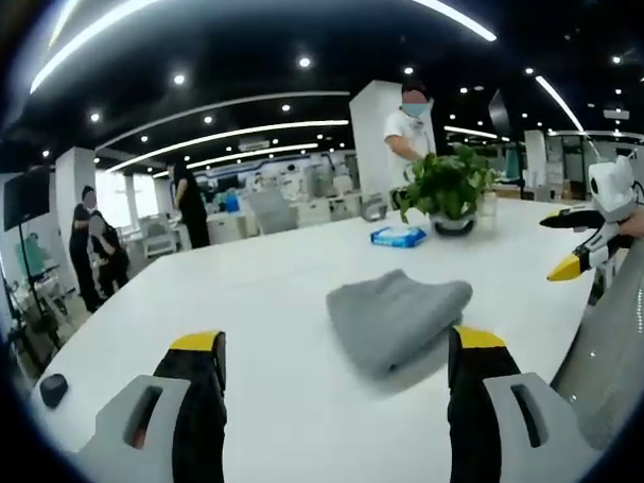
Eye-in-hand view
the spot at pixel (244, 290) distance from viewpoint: 1.7 ft.
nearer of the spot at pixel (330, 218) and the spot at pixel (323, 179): The spot at pixel (330, 218).
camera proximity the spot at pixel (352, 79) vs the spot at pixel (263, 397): The spot at pixel (263, 397).
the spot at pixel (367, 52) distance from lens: 8.3 ft.
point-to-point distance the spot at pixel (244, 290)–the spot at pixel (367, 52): 12.2 ft.
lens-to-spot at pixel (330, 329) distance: 1.1 ft.
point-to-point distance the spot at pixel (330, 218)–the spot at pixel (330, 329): 8.7 ft.
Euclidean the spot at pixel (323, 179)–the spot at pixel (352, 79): 6.7 ft.
